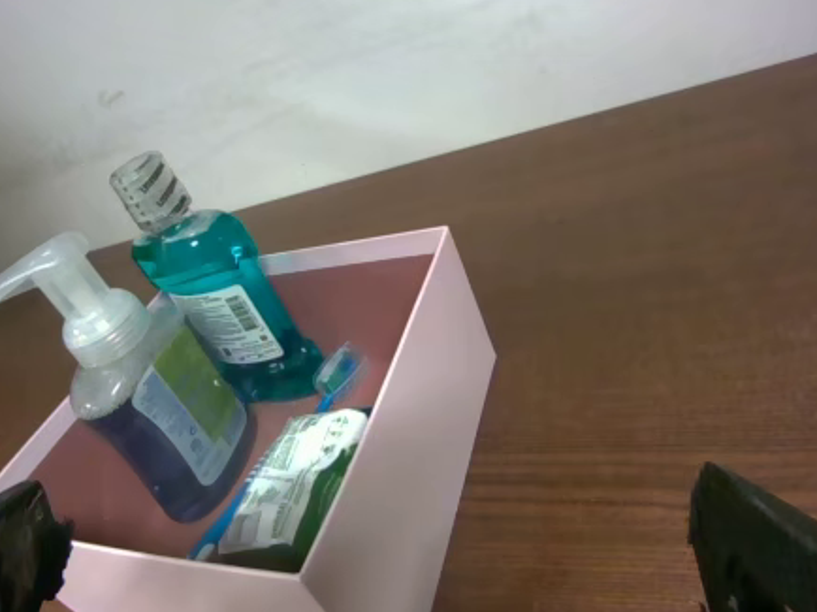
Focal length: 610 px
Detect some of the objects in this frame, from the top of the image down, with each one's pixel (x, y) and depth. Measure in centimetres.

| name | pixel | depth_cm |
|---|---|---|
| teal mouthwash bottle | [206, 260] | 33.5 |
| blue toothbrush | [339, 371] | 37.7 |
| green and white packet | [272, 509] | 28.4 |

